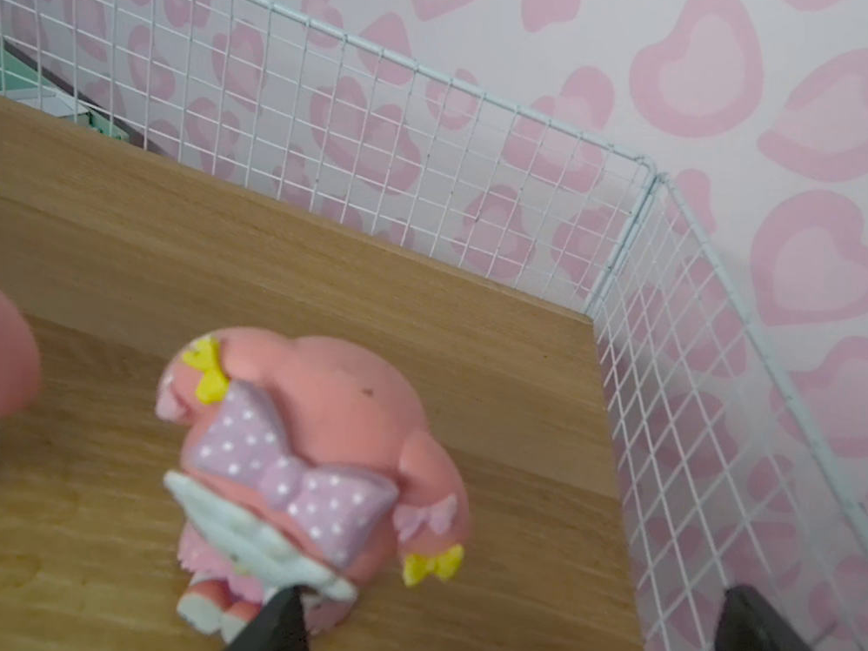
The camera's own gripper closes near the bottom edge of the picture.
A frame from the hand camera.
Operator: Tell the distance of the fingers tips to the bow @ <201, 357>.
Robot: about 68 millimetres
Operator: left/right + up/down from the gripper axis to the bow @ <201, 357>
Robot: 56 millimetres left and 31 millimetres up
